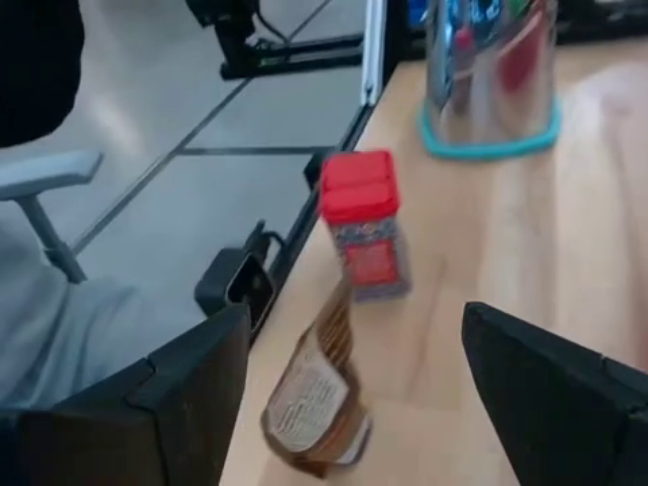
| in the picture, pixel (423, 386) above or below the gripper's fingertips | Below. |
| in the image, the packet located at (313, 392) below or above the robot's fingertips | Below. |
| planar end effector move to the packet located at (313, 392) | Left by 10 mm, then down by 68 mm. |
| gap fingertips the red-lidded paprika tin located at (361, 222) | 149 mm. |
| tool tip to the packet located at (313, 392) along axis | 57 mm. |
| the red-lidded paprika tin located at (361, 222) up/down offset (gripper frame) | Down by 21 mm. |
